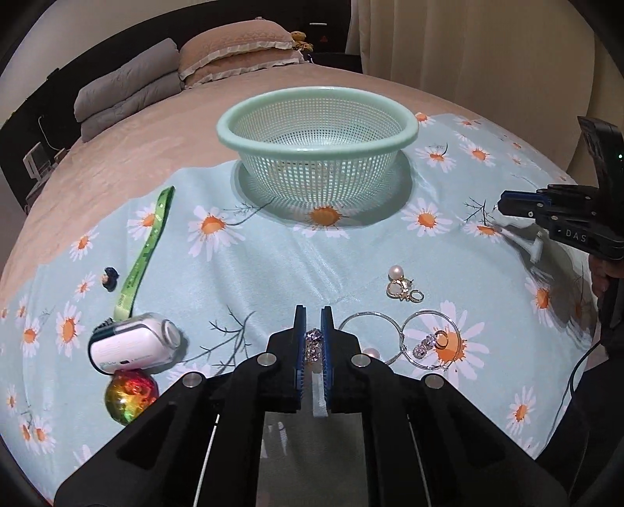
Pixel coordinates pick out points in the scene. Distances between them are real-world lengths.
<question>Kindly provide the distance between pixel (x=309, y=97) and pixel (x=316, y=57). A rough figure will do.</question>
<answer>The distance is about 141 centimetres.</answer>
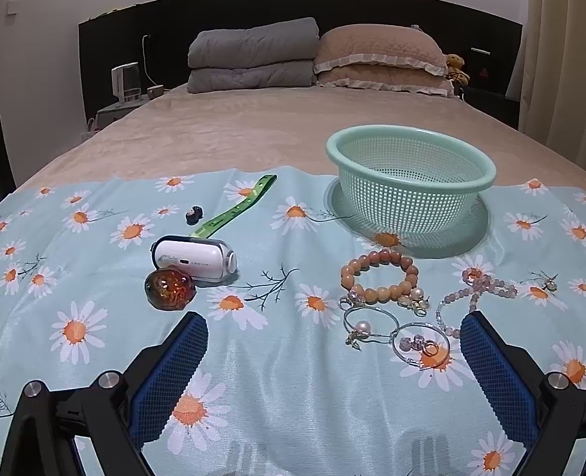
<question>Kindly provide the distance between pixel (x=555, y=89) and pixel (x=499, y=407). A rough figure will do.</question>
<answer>The distance is about 178 centimetres.</answer>
